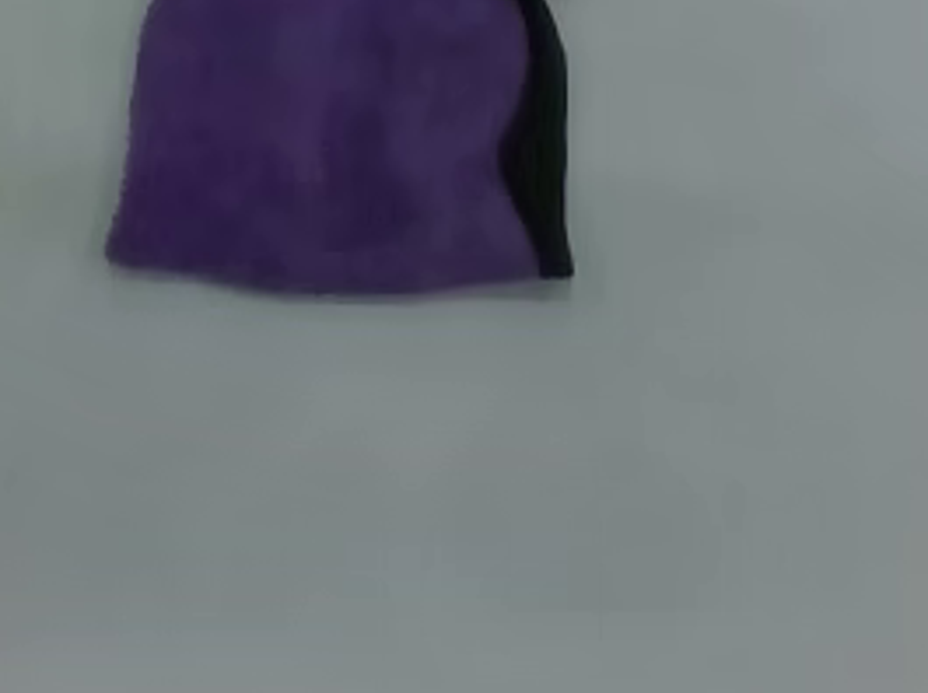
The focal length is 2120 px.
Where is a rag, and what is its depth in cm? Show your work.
Position in the image: (344, 103)
Endpoints: (142, 40), (564, 108)
Size in pixels = √((564 − 142)² + (108 − 40)²) = 427 px
Actual size ≈ 11.5 cm
Depth = focal length × actual size ÷ size in pixels = 2120 × 11.5 ÷ 427 = 57.1 cm
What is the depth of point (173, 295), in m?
0.54
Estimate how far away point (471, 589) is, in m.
0.50
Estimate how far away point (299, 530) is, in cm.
50.8
